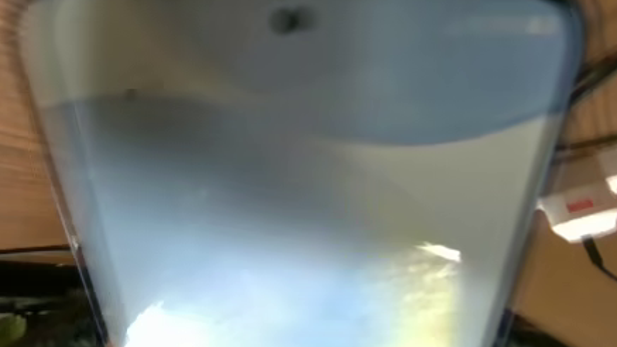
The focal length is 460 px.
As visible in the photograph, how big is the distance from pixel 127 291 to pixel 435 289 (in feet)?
0.191

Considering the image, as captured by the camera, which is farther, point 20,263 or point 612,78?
point 20,263

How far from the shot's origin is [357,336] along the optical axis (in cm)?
9.2

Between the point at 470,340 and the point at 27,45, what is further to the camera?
the point at 27,45

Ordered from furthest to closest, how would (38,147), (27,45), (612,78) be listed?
1. (612,78)
2. (38,147)
3. (27,45)

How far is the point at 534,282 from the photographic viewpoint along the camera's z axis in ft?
2.391

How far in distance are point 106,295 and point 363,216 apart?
2.00 inches

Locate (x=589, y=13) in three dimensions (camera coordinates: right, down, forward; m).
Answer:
(0.113, -0.065, 0.184)

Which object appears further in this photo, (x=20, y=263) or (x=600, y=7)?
(x=20, y=263)

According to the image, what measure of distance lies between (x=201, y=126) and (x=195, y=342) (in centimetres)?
4.5

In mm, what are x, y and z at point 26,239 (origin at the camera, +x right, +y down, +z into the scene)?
(-199, 46, 319)

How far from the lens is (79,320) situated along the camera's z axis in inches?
3.27

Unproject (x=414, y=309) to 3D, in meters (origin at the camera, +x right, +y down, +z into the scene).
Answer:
(0.020, 0.026, 0.089)

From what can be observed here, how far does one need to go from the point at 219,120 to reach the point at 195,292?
34 mm

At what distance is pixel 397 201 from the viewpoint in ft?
0.270

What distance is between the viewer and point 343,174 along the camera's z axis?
0.262ft

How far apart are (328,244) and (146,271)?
0.112ft

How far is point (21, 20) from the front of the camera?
0.439ft

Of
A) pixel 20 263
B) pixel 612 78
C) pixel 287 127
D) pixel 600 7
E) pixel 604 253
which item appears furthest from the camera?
pixel 604 253

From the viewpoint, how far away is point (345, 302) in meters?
0.090

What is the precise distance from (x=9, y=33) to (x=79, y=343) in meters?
0.105

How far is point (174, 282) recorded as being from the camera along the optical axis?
86mm

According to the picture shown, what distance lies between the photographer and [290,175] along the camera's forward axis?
8.0 centimetres
